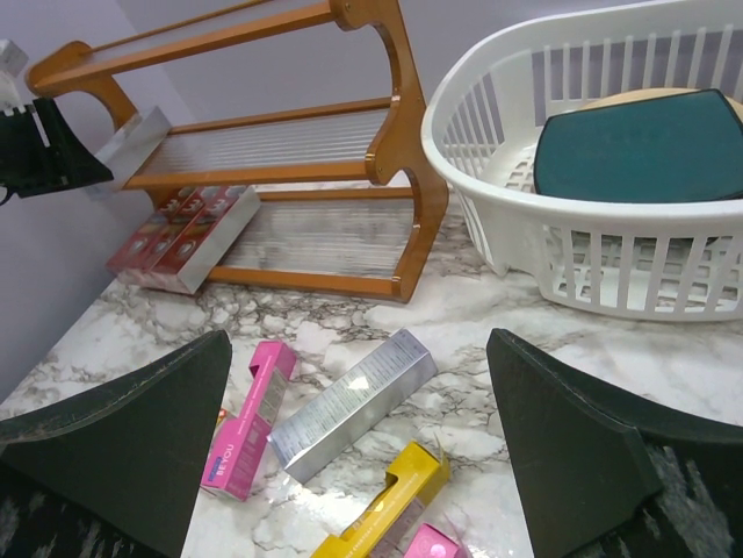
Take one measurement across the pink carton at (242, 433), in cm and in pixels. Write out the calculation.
True size ≈ 16.1 cm
Opposite edges: (221, 494), (277, 340)
Size in the image = √((277 − 221)² + (494 − 340)²) = 164 px
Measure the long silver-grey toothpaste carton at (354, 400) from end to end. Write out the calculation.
True size ≈ 16.5 cm
Opposite edges: (281, 462), (422, 345)
Size in the image = √((422 − 281)² + (462 − 345)²) = 183 px
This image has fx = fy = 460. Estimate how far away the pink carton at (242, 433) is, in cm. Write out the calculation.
Distance = focal length × true size / size in the image = 460 × 16.1 / 164 = 45.2 cm
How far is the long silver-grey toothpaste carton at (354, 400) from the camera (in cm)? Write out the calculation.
Distance = focal length × true size / size in the image = 460 × 16.5 / 183 = 41.5 cm
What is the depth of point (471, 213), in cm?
44.8
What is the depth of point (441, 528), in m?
0.360
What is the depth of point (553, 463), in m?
0.096
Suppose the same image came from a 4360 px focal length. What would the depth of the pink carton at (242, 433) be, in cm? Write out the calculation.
Distance = focal length × true size / size in the image = 4360 × 16.1 / 164 = 428.0 cm
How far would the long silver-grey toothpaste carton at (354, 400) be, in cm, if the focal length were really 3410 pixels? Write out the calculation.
Distance = focal length × true size / size in the image = 3410 × 16.5 / 183 = 307.5 cm
